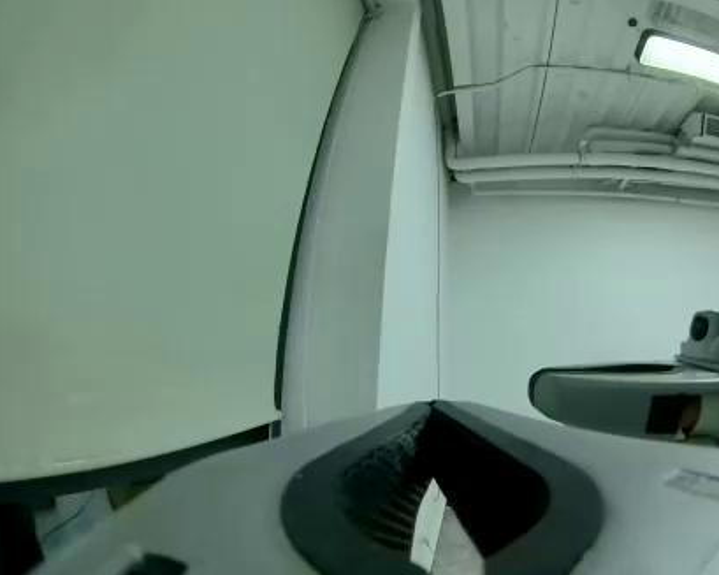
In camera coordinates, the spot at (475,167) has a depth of 156.9 cm.
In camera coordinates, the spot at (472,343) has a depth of 175.4 cm.
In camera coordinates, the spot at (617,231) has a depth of 142.6 cm.
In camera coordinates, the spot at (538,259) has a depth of 166.5 cm.
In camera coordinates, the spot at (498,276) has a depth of 176.3 cm.
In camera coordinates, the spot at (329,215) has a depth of 62.8 cm.
